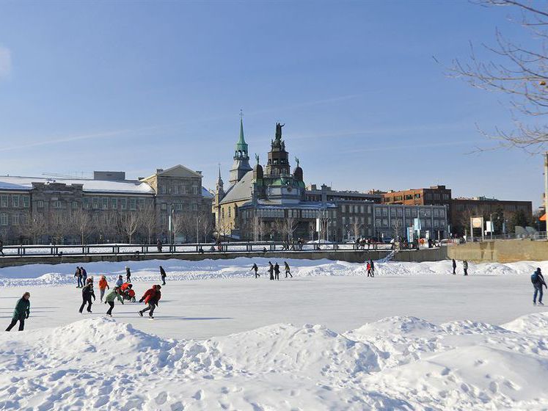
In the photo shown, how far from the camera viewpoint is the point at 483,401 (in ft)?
29.6

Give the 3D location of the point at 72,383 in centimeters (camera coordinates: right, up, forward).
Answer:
(-339, -300, 955)

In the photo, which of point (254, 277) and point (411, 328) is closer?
point (411, 328)

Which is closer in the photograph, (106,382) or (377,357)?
(106,382)

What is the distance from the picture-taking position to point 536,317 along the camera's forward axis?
16.4m

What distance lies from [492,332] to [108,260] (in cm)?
3854

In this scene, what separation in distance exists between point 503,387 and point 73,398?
696 centimetres

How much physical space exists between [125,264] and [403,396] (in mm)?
40266

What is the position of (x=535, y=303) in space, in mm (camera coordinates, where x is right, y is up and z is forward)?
(10215, -3834, 22076)

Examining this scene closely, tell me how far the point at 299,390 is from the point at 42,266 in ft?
132

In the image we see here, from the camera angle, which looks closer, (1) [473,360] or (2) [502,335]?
(1) [473,360]

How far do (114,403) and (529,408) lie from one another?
6.41m

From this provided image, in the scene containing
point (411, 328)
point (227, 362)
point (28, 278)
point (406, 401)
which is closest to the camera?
point (406, 401)

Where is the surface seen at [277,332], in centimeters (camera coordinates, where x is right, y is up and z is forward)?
(9, -301, 1337)

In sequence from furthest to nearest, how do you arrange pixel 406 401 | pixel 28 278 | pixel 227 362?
pixel 28 278, pixel 227 362, pixel 406 401

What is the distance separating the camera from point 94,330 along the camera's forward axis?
1389 centimetres

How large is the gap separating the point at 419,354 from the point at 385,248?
51.2 metres

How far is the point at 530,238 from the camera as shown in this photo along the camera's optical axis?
57.0 m

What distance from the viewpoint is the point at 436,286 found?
32313mm

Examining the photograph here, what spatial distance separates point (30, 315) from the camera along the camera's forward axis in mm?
20356

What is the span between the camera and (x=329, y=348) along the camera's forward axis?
12160 millimetres

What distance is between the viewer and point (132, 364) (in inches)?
459

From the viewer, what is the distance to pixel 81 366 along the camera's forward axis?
11544 millimetres
